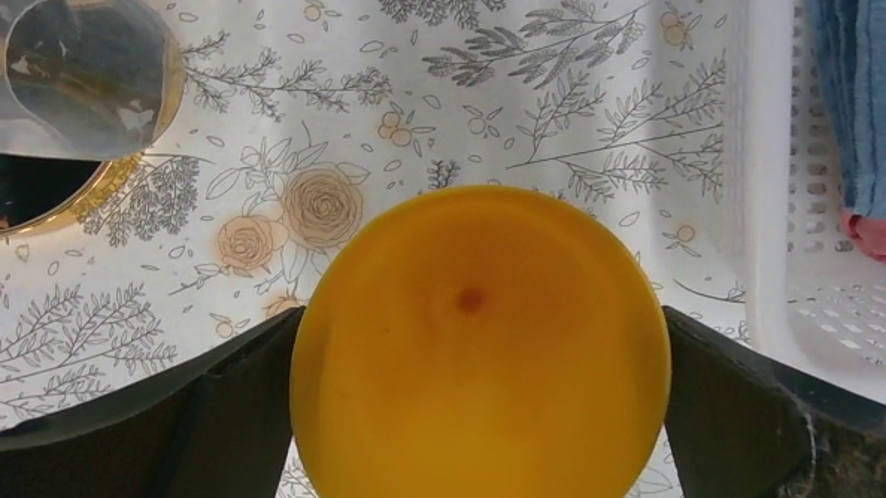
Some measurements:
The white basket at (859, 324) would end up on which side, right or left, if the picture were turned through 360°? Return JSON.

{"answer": "right"}

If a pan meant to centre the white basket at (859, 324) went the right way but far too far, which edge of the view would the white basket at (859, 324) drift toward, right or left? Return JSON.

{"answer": "left"}

